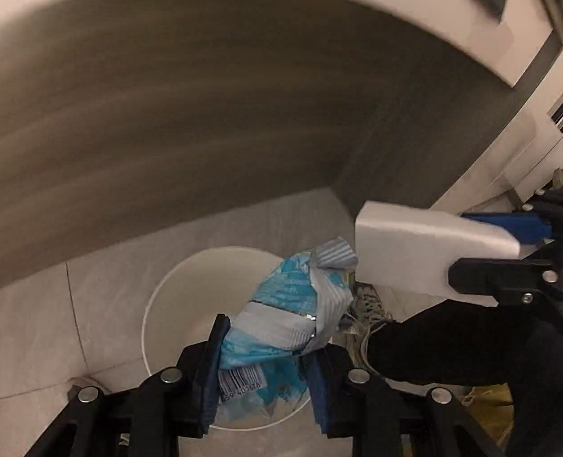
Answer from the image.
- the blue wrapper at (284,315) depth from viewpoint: 0.081 m.
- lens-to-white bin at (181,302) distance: 0.377 m.
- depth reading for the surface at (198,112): 0.414 m.
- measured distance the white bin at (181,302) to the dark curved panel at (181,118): 0.291 m.
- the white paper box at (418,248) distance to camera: 0.111 m.
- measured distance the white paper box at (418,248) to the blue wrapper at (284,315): 0.069 m.
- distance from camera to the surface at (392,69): 0.496 m.
